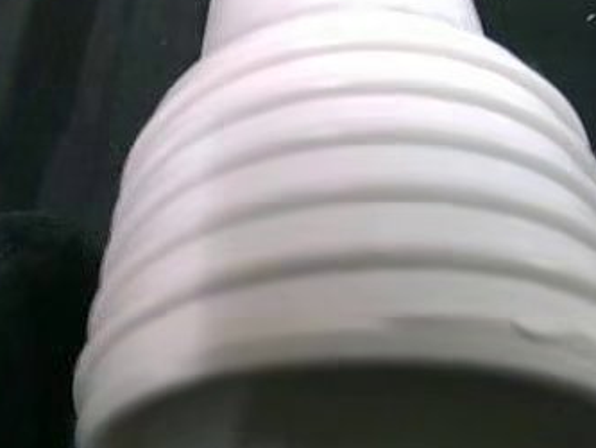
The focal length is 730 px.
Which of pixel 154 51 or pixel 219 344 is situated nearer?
pixel 219 344

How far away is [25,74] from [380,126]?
0.097 metres

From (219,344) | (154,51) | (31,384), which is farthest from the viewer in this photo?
(154,51)

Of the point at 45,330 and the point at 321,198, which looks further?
the point at 45,330

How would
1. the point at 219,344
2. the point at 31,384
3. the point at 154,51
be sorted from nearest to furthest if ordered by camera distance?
1. the point at 219,344
2. the point at 31,384
3. the point at 154,51

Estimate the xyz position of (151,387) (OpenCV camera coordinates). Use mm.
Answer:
(-11, 12, 52)

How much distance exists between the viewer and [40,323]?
7.5 centimetres

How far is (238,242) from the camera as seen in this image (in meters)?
0.054

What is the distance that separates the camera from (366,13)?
0.064 m

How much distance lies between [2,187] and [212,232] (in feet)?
0.253

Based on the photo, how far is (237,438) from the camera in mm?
71

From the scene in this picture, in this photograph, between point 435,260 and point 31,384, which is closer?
point 435,260

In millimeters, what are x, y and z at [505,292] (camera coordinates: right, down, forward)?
(15, 5, 54)

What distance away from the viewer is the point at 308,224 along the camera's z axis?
0.054m

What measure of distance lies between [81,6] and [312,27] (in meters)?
0.097

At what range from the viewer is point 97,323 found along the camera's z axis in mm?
60

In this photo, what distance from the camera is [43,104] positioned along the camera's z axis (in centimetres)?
12.8

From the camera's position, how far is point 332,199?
0.054m

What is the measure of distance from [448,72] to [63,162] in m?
0.081

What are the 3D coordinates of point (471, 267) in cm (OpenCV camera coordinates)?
(1.2, 0.3, 5.4)

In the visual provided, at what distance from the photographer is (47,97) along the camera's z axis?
130 mm

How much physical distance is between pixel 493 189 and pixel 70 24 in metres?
0.110
